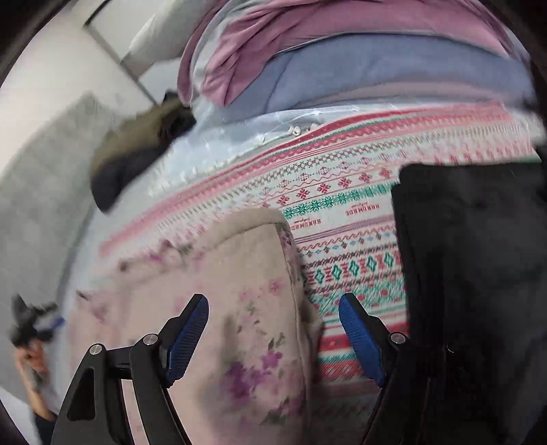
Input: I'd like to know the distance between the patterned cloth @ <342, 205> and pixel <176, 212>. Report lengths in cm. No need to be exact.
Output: 32
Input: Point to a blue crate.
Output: no blue crate in this image
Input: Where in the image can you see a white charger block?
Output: not found
